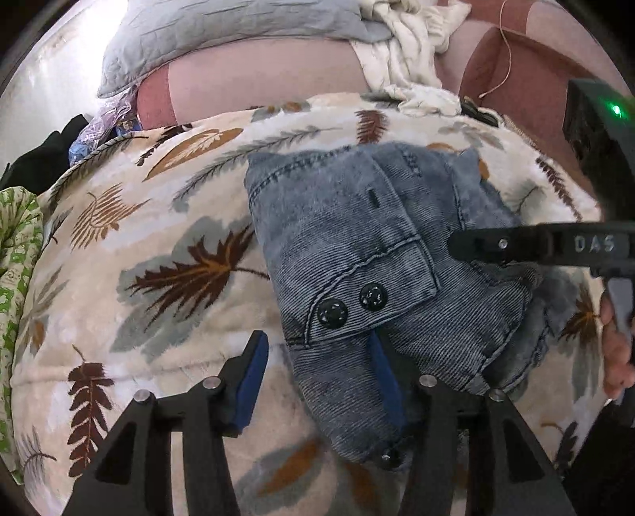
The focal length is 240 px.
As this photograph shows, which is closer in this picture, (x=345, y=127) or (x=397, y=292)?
(x=397, y=292)

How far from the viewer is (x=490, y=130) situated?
1.214 ft

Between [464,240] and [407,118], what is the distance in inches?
15.98

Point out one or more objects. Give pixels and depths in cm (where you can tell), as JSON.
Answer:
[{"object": "blue denim pants", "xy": [357, 254], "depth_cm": 12.0}, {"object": "leaf-patterned blanket", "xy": [158, 237], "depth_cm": 20.4}, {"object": "grey quilted pillow", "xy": [222, 35]}]

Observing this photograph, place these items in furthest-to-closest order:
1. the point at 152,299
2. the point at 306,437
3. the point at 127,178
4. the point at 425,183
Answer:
the point at 127,178 > the point at 152,299 > the point at 425,183 > the point at 306,437

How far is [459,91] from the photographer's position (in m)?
0.480

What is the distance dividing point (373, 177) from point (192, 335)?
155 mm

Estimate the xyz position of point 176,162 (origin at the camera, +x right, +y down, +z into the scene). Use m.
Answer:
(-0.213, -0.169, 0.297)

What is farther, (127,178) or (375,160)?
(127,178)

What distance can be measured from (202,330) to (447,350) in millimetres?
148

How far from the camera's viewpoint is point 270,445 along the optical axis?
0.109 meters

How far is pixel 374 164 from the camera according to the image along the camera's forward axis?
0.447 ft

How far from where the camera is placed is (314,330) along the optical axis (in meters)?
0.114

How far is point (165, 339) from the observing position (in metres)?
0.145

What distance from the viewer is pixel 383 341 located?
9.9cm

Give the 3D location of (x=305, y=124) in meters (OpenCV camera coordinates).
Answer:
(-0.018, -0.246, 0.346)

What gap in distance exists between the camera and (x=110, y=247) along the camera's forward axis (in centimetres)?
20.1

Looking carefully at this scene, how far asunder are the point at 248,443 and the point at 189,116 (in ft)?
1.798
